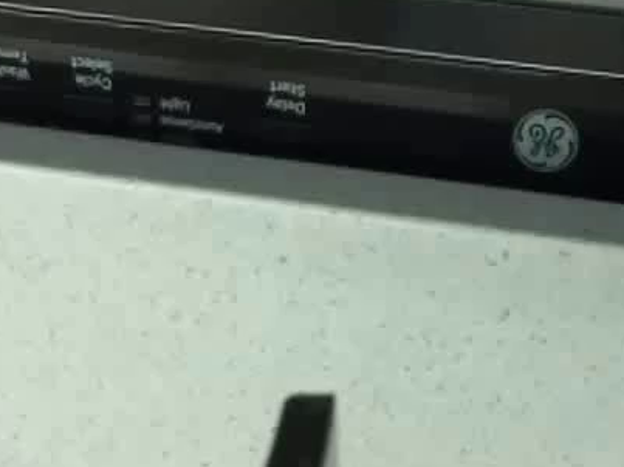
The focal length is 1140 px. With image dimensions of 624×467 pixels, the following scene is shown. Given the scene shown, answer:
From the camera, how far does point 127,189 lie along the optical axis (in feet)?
1.11

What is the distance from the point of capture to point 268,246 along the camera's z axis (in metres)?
0.33

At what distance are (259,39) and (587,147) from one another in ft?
0.34

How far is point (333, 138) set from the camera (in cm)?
35.0

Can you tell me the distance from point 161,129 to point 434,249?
0.10 meters

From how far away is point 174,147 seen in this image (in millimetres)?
355

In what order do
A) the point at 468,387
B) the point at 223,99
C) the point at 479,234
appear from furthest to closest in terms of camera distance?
the point at 223,99 → the point at 468,387 → the point at 479,234

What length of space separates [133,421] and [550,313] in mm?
144

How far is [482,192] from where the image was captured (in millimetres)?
326

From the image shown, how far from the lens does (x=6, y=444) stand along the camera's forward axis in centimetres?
39.6

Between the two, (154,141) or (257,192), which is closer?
(257,192)

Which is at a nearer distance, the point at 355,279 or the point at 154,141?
the point at 355,279

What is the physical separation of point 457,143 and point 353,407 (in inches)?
3.42

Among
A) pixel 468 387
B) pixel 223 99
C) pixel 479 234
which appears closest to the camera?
pixel 479 234

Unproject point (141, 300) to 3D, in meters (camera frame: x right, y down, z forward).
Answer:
(-0.051, 0.021, 0.353)

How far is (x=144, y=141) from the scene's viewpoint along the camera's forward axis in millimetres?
368

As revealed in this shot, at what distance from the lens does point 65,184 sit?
1.126 feet

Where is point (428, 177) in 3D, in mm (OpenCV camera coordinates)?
(36, -17, 347)

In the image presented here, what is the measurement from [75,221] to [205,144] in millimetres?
47

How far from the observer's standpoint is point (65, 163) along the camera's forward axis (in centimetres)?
34.8

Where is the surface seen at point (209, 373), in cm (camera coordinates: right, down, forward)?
(-3.2, 4.4, 35.8)

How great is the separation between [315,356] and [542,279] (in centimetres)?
7.5
